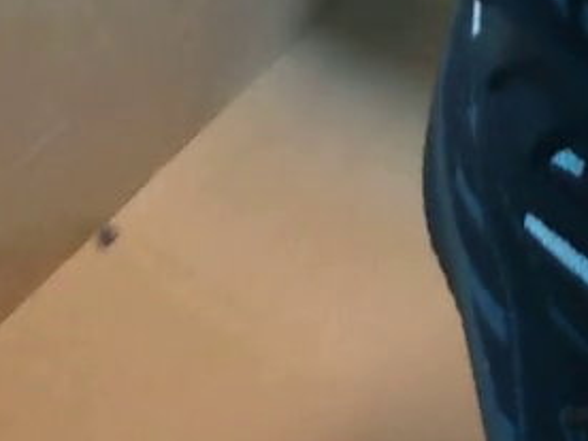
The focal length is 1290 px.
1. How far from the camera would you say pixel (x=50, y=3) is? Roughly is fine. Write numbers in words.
thirty-five centimetres
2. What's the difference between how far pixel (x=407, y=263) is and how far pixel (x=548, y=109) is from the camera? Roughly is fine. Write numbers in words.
twenty-four centimetres
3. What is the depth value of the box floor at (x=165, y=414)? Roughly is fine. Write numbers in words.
thirty-eight centimetres
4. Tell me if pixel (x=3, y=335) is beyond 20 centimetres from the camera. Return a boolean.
true
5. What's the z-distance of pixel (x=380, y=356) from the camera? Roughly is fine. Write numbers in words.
thirty-seven centimetres
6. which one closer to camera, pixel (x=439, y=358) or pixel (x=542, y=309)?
pixel (x=542, y=309)
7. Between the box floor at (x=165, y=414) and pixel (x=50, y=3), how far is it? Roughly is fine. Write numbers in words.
twelve centimetres
